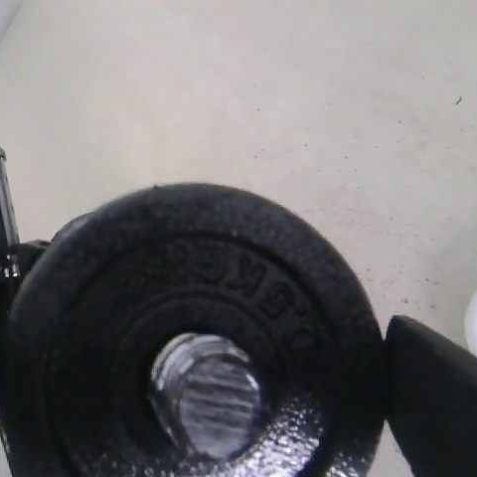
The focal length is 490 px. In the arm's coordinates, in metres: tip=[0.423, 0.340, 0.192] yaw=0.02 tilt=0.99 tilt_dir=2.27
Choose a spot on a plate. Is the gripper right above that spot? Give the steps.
Plate: at (193, 267)
Going straight down, the gripper lands at: (178, 347)
Error right in the image: about 0.016 m
Error up in the image: about 0.015 m
Image right, in the arm's axes = (cos(yaw), sin(yaw)) = (cos(0.02), sin(0.02)) = (1.000, 0.020)
Image up, in the arm's axes = (-sin(yaw), cos(yaw)) = (-0.020, 1.000)
Move = error right * image right + error up * image up = 0.016 * (1.000, 0.020) + 0.015 * (-0.020, 1.000) = (0.016, 0.015) m
New position = tip + move = (0.423, 0.340) + (0.016, 0.015) = (0.439, 0.355) m
Length of the move = sqrt(0.016^2 + 0.015^2) = 0.022 m
Lined up (within 0.02 m)? 0.022 >= 0.02, so no
